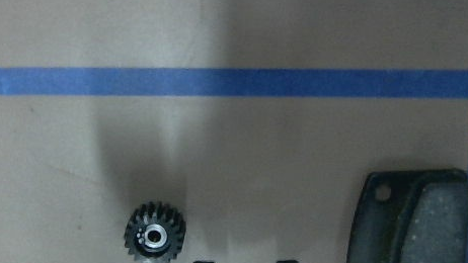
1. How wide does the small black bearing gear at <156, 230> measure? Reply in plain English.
The small black bearing gear at <156, 230> is approximately 2.2cm in width.
